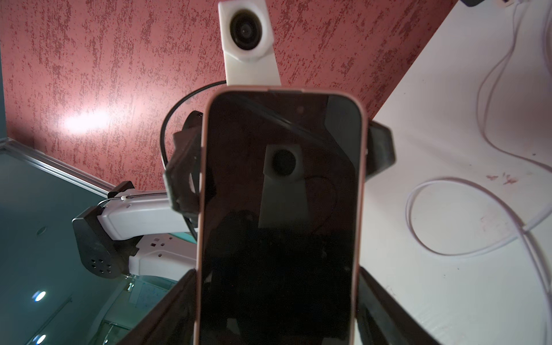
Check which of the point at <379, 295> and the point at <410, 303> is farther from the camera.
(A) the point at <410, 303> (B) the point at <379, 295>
(A)
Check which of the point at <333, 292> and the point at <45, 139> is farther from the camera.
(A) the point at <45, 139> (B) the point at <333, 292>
(A)
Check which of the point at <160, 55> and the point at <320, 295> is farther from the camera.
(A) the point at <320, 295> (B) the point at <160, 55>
(B)
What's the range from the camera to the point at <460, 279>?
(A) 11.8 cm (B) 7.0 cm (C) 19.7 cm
(C)
